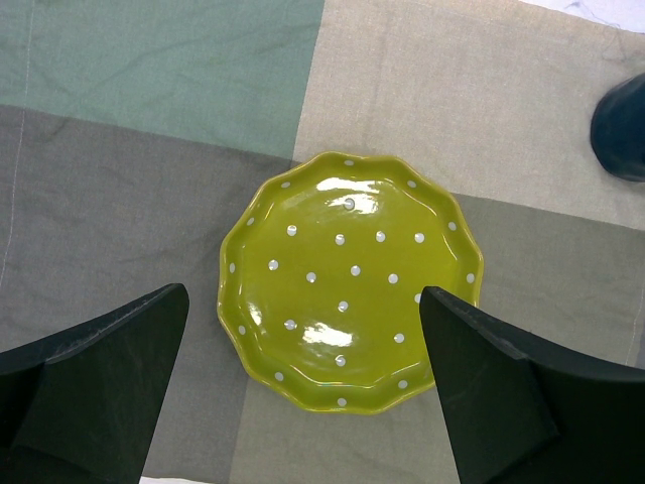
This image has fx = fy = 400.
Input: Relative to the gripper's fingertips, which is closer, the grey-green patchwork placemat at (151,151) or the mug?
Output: grey-green patchwork placemat
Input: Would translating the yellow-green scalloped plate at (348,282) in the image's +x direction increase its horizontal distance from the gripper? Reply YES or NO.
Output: YES
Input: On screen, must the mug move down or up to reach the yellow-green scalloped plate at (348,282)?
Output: down
